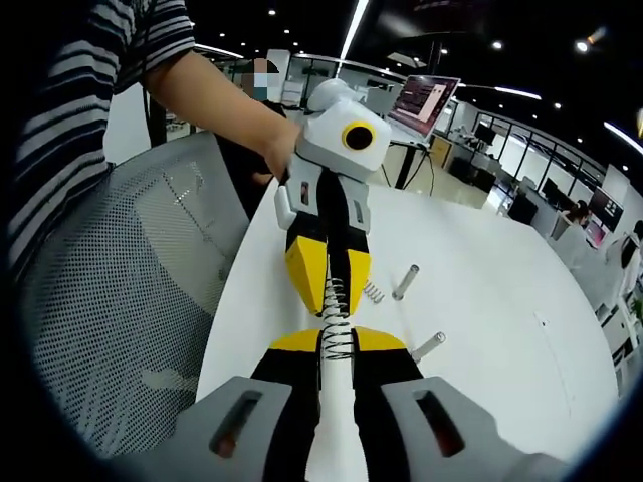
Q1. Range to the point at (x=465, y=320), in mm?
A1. 253 mm

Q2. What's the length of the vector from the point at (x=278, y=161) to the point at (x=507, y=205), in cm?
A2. 505.3 cm

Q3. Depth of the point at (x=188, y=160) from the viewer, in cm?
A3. 22.0 cm

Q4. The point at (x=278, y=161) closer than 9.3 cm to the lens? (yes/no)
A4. No

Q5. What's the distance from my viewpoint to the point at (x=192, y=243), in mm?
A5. 226 mm

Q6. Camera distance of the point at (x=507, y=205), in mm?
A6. 3366 mm

